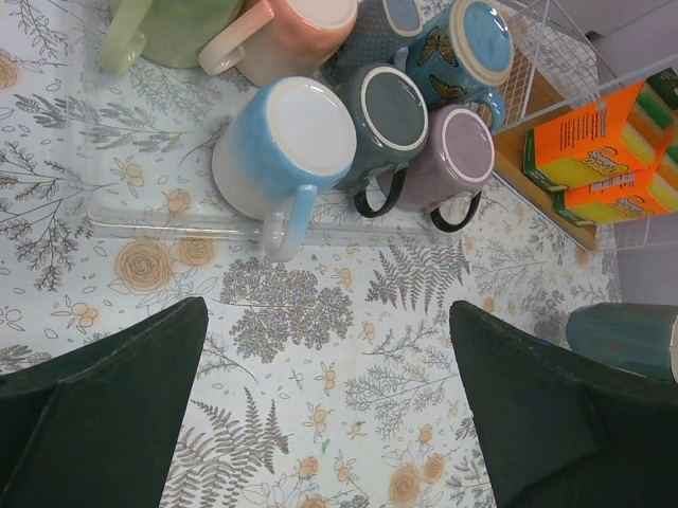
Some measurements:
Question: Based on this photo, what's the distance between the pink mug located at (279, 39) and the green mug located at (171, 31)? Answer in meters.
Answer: Estimated: 0.077 m.

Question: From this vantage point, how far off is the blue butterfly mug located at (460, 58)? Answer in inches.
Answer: 13.8 in, roughly.

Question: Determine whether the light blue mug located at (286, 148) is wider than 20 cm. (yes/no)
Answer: no

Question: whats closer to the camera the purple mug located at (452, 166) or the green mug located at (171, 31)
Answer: The green mug sits closer.

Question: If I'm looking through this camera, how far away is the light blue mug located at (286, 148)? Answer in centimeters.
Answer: Estimated at 27.0 cm.

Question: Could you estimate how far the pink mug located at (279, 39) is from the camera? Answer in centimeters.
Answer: Depth: 31.1 cm.

